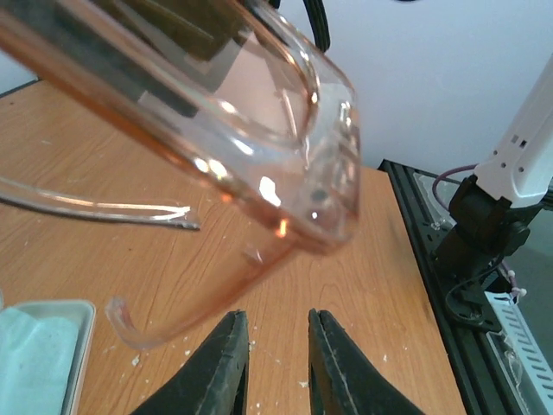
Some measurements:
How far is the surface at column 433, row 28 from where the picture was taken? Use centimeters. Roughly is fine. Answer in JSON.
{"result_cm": 58}

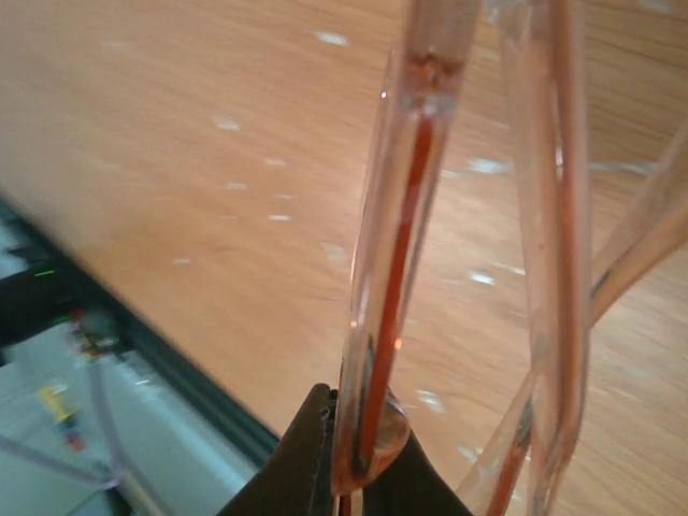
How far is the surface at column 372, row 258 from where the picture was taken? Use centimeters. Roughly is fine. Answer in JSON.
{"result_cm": 18}

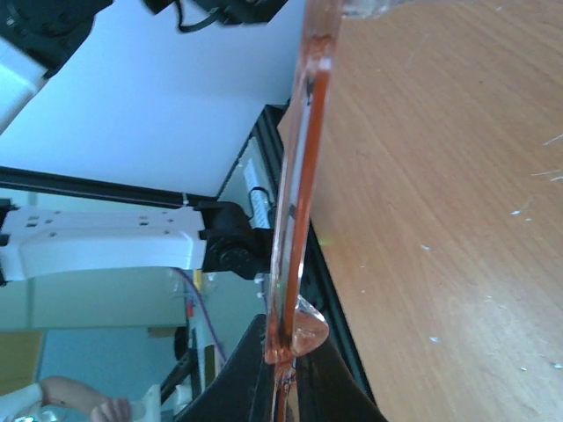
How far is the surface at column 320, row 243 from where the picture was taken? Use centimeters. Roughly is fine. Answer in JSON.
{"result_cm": 46}

